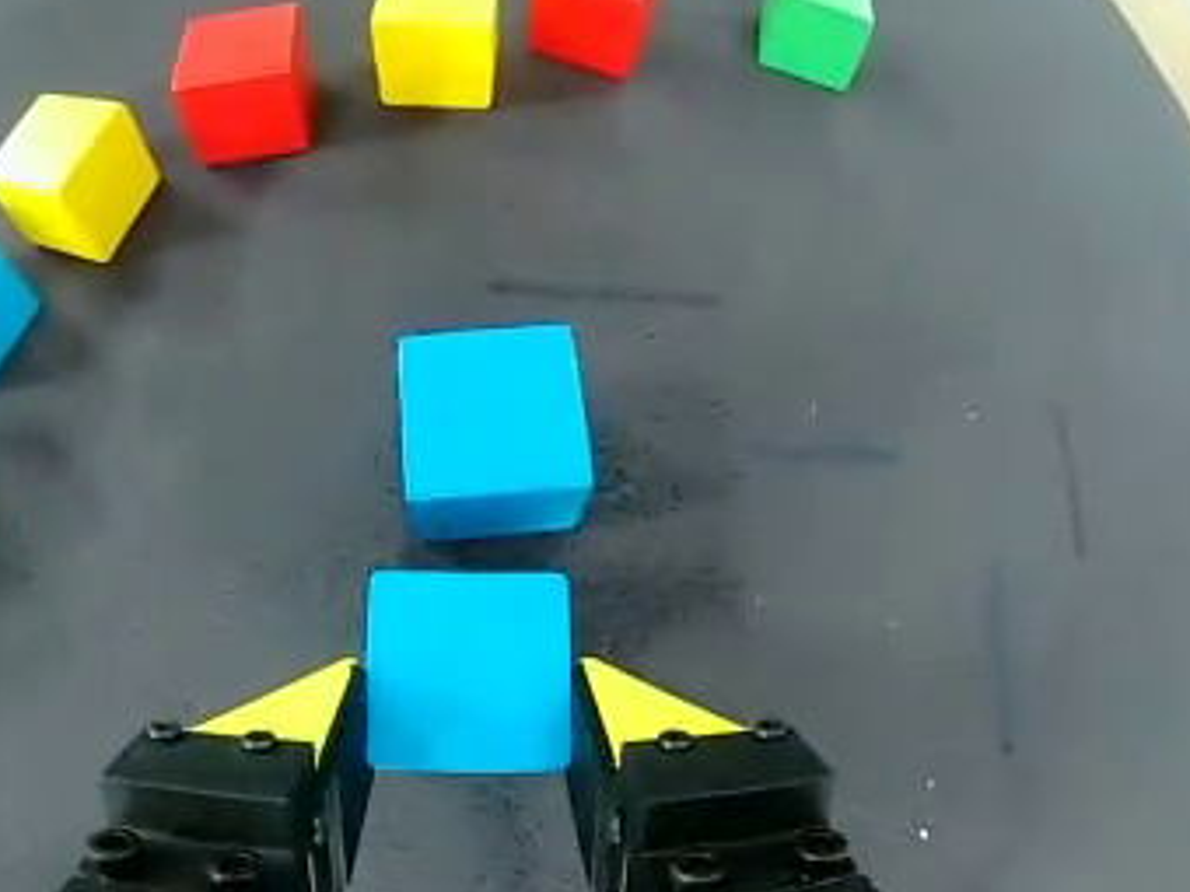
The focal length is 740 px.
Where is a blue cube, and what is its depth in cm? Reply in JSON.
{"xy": [467, 669], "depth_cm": 9.7}
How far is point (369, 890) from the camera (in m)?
0.113
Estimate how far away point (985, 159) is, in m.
0.189
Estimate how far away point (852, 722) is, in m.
0.125
